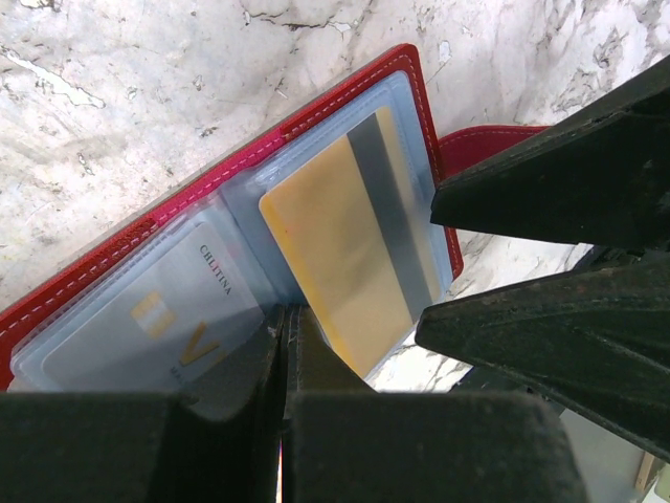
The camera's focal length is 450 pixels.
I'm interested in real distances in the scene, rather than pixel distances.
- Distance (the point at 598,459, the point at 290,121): 50.6 centimeters
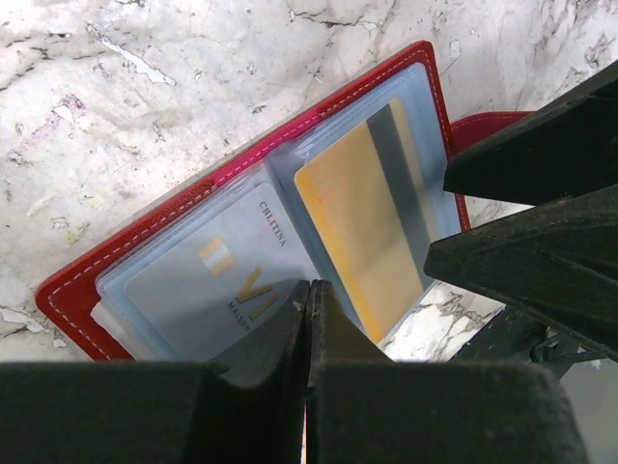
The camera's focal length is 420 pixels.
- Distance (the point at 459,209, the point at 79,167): 16.0 centimeters
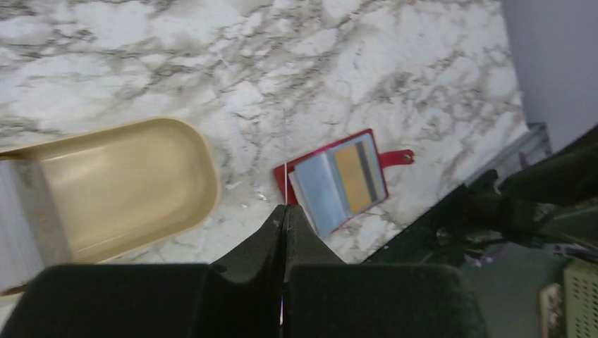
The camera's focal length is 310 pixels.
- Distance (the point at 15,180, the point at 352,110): 34.3 centimeters
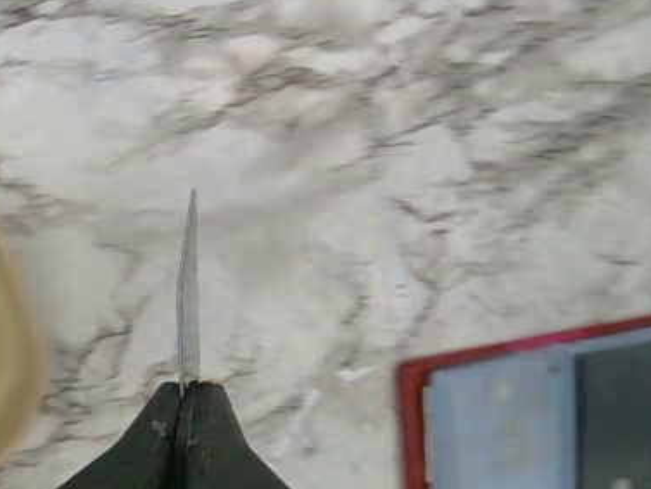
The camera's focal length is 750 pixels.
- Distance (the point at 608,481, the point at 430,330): 12.8 centimeters
